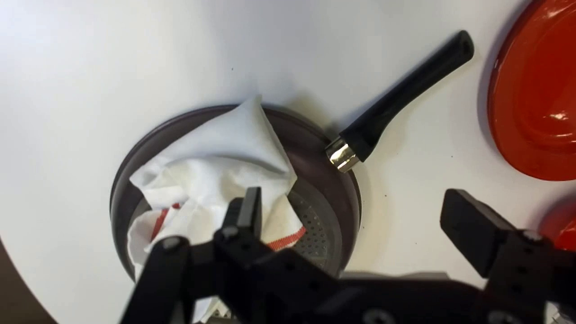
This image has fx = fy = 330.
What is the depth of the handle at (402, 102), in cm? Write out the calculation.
True size ≈ 20.0 cm
Edges: (332, 163), (473, 42)
Size in the image = √((473 - 332)² + (163 - 42)²) = 186 px
Depth = focal length · true size / size in the image = 330 · 20.0 / 186 = 35.5 cm
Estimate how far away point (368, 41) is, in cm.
36.0
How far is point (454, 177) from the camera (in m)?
0.434
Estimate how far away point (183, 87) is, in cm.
35.6
